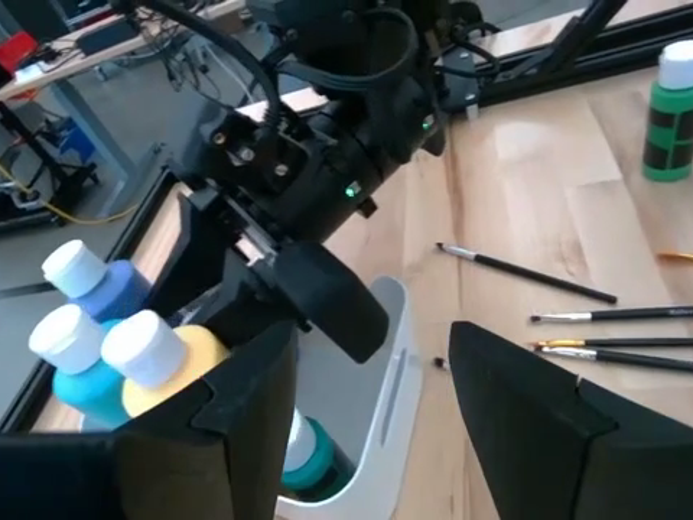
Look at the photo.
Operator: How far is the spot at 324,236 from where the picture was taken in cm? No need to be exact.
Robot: About 26 cm
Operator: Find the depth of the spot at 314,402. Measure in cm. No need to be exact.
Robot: About 33 cm
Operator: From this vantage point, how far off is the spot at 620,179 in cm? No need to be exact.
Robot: About 39 cm
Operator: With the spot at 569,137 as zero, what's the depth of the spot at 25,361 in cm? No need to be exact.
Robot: About 148 cm
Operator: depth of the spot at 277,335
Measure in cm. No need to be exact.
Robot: About 10 cm
